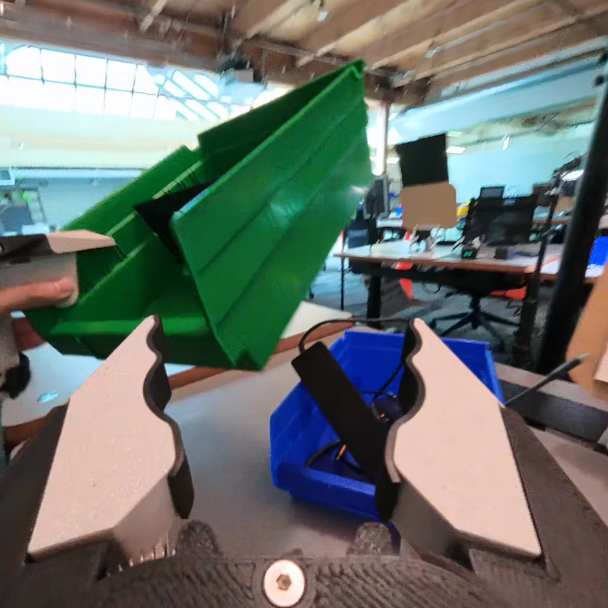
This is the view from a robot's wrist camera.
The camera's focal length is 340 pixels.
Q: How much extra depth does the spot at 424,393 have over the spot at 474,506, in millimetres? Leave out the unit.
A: 28
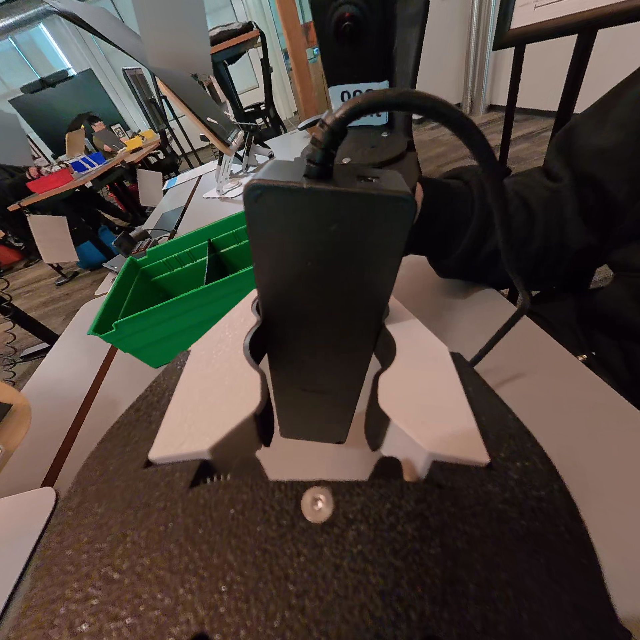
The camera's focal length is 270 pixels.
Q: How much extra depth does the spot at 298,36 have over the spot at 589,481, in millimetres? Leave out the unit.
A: 2654
